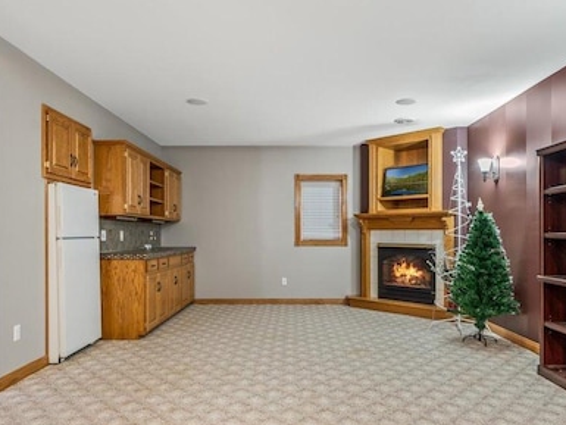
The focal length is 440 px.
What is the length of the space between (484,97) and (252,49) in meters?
2.73

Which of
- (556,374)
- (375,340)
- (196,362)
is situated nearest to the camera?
(556,374)

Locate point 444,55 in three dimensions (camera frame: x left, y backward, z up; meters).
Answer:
(-1.35, -3.67, 1.31)

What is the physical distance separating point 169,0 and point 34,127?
191cm

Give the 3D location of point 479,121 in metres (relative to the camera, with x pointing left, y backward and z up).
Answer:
(-2.57, -5.72, 1.19)

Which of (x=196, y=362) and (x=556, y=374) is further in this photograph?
(x=196, y=362)

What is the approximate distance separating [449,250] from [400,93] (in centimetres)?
255

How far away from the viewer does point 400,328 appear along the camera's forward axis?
5511 millimetres

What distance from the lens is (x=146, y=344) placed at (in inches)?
188

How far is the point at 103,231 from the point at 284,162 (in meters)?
3.35

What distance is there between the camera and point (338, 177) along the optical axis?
7548 mm

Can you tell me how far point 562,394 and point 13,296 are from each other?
4366mm

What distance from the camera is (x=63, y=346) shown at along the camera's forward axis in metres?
4.15

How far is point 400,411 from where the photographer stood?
9.68 feet

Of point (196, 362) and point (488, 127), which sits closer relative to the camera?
point (196, 362)

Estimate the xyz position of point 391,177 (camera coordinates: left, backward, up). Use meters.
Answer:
(-1.72, -6.95, 0.56)

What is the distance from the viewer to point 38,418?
291 centimetres

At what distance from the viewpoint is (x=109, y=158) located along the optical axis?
16.9ft

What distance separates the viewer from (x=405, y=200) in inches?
273

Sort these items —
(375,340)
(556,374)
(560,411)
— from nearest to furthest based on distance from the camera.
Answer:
(560,411) → (556,374) → (375,340)

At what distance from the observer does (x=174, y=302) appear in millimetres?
6235

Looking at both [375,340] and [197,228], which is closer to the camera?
[375,340]

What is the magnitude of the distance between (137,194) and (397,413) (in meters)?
3.99
